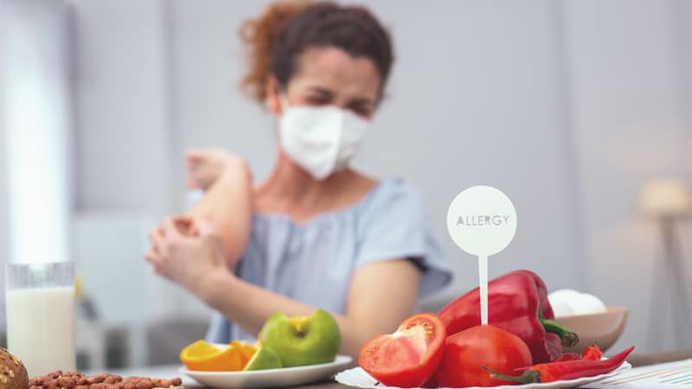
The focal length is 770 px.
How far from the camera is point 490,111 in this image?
4.38m

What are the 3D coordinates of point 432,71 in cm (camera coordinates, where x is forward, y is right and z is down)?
(450, 51, -72)

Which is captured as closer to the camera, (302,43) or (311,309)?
(311,309)

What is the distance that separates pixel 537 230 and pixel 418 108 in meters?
0.99

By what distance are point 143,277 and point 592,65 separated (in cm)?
291

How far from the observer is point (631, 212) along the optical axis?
4250 millimetres

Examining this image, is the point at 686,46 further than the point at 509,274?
Yes

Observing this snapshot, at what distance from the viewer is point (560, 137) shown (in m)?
4.38

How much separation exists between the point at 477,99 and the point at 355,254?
9.67 feet

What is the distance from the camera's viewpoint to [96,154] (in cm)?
495

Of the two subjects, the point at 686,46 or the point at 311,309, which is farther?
the point at 686,46

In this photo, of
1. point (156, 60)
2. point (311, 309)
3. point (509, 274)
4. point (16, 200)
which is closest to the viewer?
point (509, 274)

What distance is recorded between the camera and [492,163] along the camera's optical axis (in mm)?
4383

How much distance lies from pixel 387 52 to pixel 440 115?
9.18 ft

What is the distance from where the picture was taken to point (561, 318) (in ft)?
2.73

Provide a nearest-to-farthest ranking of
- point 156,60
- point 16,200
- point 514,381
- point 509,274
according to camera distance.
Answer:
1. point 514,381
2. point 509,274
3. point 16,200
4. point 156,60

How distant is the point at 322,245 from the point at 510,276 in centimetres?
95

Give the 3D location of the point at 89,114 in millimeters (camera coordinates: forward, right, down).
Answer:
(4969, -1665, -520)

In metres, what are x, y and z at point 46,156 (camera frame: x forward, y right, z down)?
(4.31, -1.69, -0.21)

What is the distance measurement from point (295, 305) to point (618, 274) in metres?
3.28

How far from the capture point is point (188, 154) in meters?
1.70

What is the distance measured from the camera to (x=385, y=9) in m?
4.64

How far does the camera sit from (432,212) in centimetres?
451
